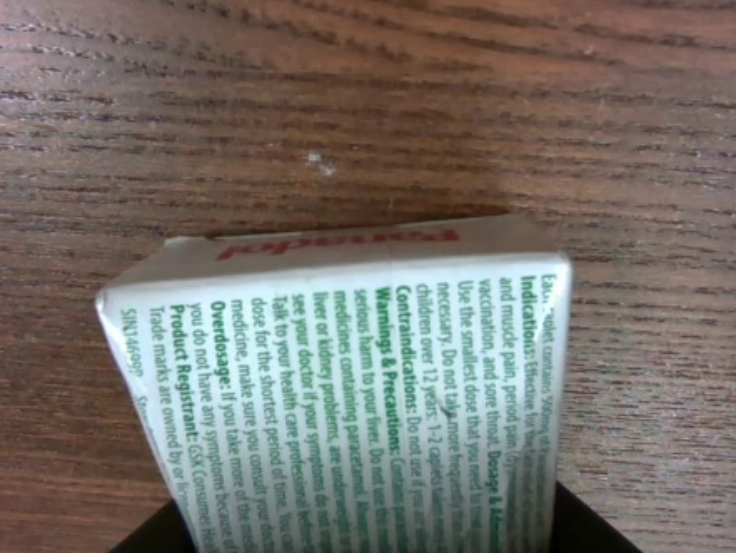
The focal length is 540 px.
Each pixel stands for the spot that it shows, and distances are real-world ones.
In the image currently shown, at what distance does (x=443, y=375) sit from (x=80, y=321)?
6.2 centimetres

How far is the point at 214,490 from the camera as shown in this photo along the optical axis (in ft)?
0.205

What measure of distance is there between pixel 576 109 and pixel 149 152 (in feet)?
0.197

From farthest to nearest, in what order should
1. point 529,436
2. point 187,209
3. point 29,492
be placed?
point 29,492
point 187,209
point 529,436

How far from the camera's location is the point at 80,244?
0.083 meters

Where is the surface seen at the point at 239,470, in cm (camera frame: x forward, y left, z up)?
(6.2, 1.5, -2.2)

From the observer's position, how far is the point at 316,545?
6.5 centimetres

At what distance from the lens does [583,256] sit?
3.17 inches

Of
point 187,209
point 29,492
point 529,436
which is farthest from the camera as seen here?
point 29,492

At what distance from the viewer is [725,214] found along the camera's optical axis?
0.077 metres

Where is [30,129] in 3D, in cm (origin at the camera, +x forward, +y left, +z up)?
(7.8, 4.7, 2.1)

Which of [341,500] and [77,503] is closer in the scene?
[341,500]

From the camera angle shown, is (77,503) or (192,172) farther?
(77,503)

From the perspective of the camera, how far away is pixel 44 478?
0.327ft

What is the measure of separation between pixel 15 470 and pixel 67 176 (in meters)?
0.057

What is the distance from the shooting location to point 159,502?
0.330 feet

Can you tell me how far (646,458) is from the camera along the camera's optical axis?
0.304ft

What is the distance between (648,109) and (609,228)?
17 millimetres

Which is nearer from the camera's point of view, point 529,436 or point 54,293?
point 529,436

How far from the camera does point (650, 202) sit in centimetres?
7.7

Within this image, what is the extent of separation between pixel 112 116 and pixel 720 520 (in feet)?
0.404

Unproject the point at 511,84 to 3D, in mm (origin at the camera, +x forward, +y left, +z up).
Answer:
(73, -19, 26)
